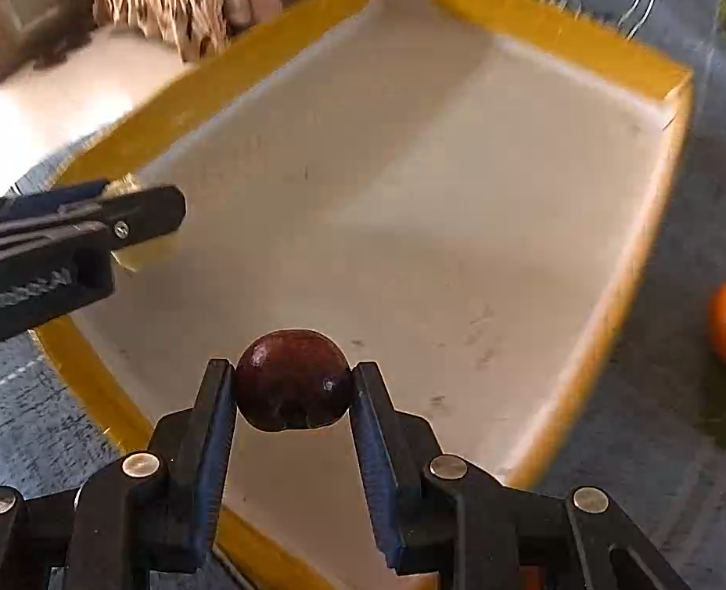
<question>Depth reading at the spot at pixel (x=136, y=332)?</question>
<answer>190 mm</answer>
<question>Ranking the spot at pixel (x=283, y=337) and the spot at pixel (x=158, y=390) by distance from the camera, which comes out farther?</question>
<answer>the spot at pixel (x=158, y=390)</answer>
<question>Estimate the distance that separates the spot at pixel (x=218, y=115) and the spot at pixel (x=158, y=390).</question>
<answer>160 mm</answer>
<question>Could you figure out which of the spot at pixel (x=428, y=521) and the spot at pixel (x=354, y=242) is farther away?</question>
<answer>the spot at pixel (x=354, y=242)</answer>
